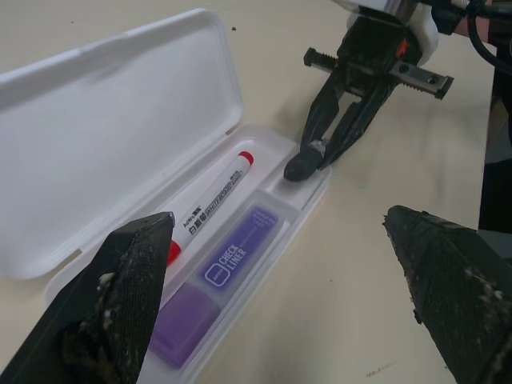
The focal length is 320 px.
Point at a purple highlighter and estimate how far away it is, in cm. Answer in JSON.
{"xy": [189, 314], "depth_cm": 16.9}
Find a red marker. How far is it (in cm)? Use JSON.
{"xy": [198, 215], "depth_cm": 20.9}
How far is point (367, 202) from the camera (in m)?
0.250
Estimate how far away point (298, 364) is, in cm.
17.0
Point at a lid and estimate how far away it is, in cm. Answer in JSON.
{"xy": [104, 119], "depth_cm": 17.7}
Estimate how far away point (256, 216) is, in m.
0.209
